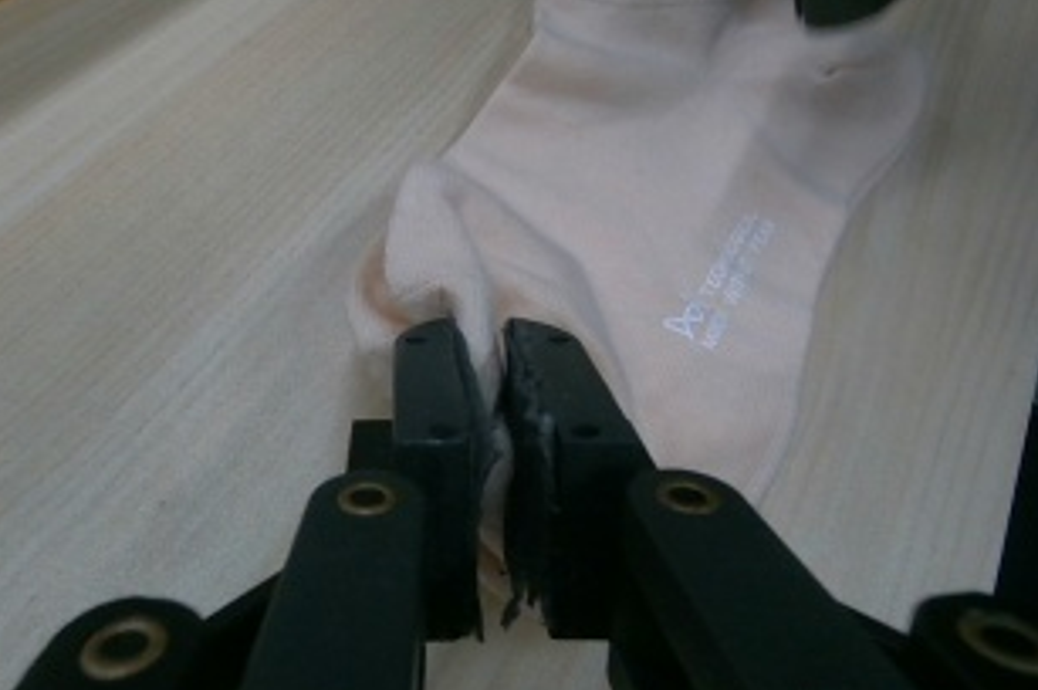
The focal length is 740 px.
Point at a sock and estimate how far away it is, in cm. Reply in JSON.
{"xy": [630, 208], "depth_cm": 15.5}
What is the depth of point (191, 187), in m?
0.15
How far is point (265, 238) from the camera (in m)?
0.15
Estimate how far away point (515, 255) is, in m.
0.14
